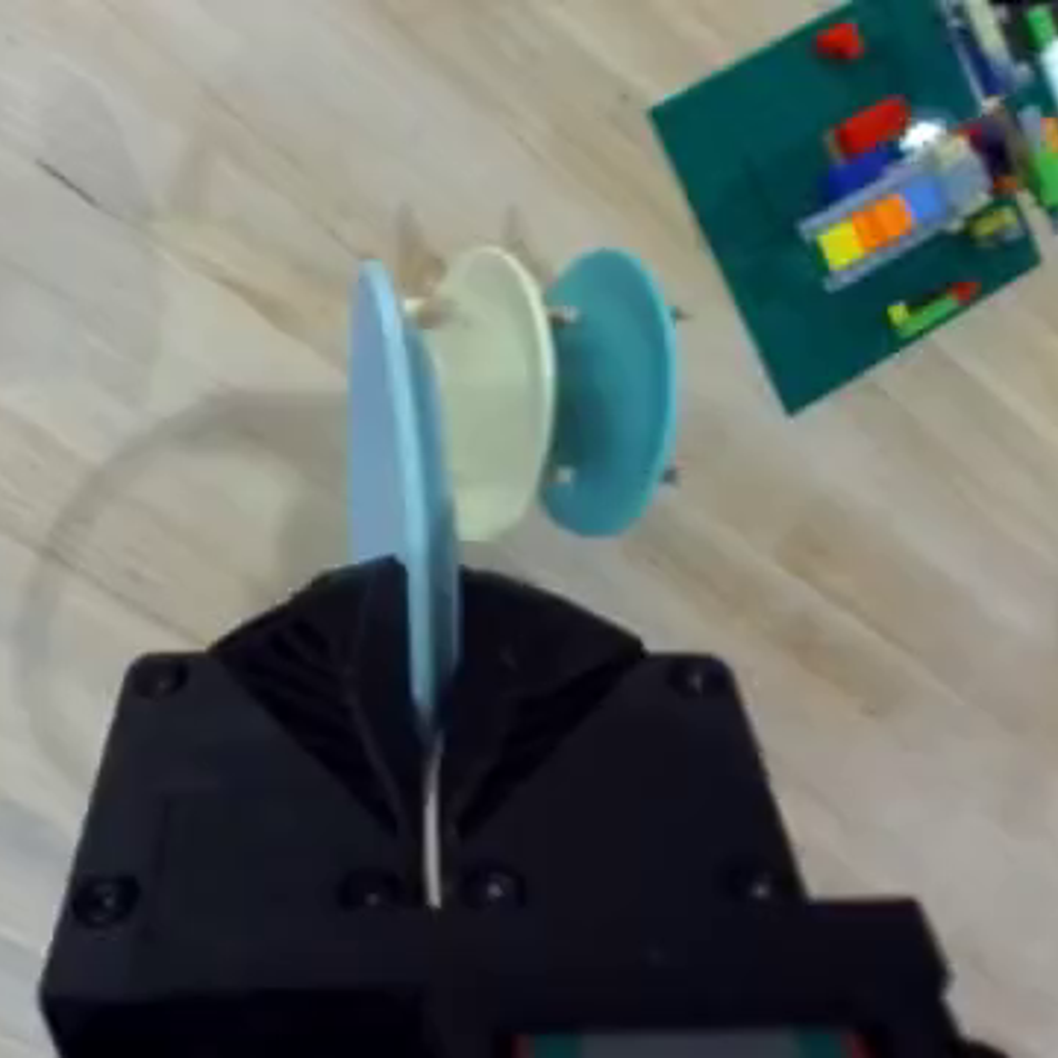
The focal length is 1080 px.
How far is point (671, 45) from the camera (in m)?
0.493
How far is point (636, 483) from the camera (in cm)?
39.5
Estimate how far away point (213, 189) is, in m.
0.453
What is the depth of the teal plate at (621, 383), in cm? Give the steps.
Real span ≈ 10.8 cm
Opposite edges: (607, 534), (615, 252)
Apparent span = √((615 - 607)² + (534 - 252)²) = 282 px
Depth = focal length × real span / apparent span = 1080 × 10.8 / 282 = 41.4 cm
